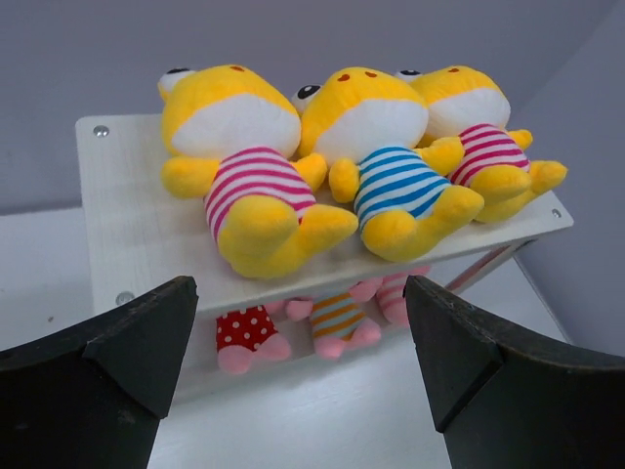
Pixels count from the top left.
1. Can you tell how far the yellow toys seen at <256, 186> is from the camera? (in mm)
About 252 millimeters
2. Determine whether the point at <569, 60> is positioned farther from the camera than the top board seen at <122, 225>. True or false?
True
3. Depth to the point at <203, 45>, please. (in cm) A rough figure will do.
About 49 centimeters
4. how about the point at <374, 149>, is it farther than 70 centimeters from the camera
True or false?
False
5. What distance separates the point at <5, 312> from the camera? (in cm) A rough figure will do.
About 54 centimeters
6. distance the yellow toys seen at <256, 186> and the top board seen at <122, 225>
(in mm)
About 112 millimeters
